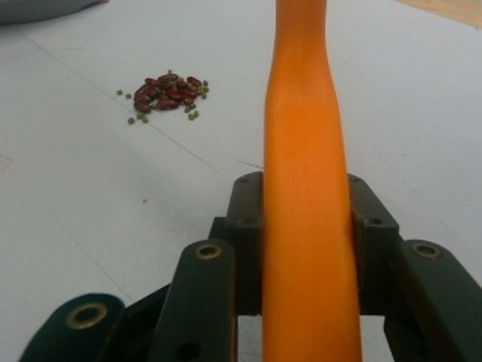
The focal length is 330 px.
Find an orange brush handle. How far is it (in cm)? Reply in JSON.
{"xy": [311, 305], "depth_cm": 7.3}
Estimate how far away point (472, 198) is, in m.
0.214
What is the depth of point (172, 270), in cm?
18.6
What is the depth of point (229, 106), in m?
0.265
